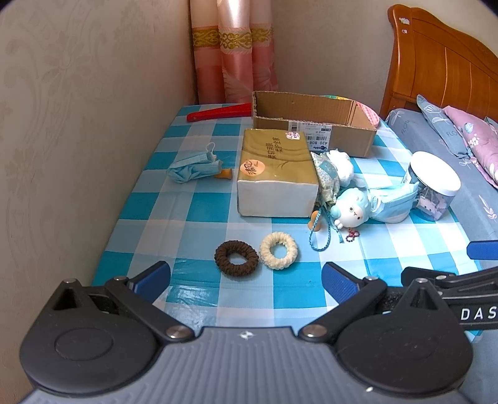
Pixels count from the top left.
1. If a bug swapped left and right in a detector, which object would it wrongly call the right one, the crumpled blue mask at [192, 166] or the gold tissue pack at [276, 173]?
The crumpled blue mask
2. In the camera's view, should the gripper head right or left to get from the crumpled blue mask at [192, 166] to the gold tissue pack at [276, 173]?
Right
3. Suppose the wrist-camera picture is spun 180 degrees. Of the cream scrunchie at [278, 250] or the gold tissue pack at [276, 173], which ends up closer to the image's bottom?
The gold tissue pack
